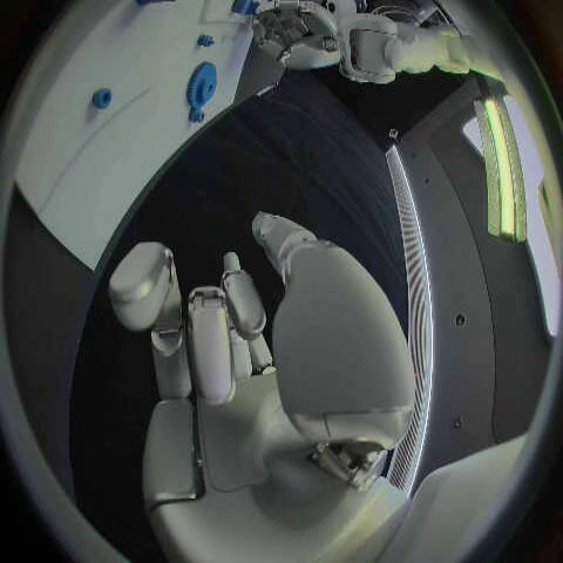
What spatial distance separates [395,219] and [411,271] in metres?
0.533

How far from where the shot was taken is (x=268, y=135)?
0.792 meters

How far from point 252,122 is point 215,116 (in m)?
0.682

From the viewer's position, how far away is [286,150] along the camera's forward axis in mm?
838

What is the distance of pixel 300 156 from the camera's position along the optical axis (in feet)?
2.919

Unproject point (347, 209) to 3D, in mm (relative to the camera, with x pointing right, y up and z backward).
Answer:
(498, 410, -1011)

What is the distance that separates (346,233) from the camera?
95.0 cm

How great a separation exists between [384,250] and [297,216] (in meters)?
0.888

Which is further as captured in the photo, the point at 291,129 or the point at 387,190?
the point at 387,190

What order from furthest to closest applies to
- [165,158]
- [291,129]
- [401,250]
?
1. [401,250]
2. [291,129]
3. [165,158]

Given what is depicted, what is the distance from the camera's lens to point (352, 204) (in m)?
1.055

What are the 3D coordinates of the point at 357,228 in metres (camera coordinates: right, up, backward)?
(0.569, 0.305, -1.020)

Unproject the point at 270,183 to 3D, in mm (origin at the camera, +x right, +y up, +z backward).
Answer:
(-35, 392, -732)

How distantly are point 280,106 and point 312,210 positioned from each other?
2.570 feet

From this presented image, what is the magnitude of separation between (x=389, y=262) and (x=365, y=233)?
0.369 m

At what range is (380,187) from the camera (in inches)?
56.39

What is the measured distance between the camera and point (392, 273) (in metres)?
1.151

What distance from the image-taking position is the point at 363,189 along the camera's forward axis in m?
1.197

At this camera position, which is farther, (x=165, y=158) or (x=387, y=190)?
(x=387, y=190)

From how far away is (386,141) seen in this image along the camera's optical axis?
6.434 ft

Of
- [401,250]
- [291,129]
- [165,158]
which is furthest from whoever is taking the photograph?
[401,250]

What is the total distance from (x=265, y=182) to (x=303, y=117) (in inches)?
31.45
